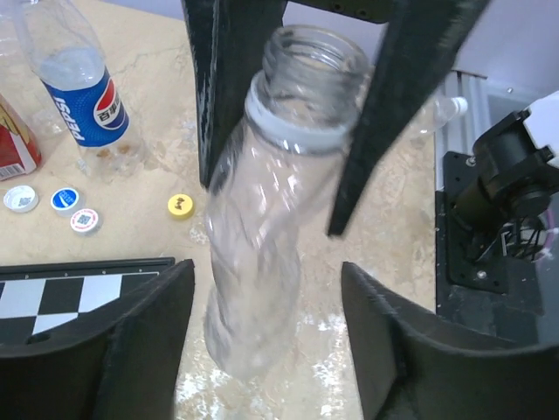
If the yellow cap near (181, 205) and the Pepsi bottle near (58, 41) were lined up directly in front of the lens without changing how far each is from it, which would be at least partly hidden, the Pepsi bottle near (58, 41) or the yellow cap near (181, 205)? The yellow cap.
Suppose a half-photo thumbnail must exclude the yellow cap near (181, 205). Which half, right or left, should it show? Right.
From the camera's viewpoint, should the Pepsi bottle near (58, 41) be moved right or left to close the sideways gap to the yellow cap near (181, 205)? Right.
For which would a laser rangefinder at the camera measure a longer light flight time: the Pepsi bottle near (58, 41) or the yellow cap near (181, 205)? The yellow cap.
Scanning sideways across the image, starting from which edge, left or right, would the chessboard near (44, 297) turn up later? Right.
If only the right half of the picture were kept, would the Pepsi bottle near (58, 41) be cropped out? Yes.
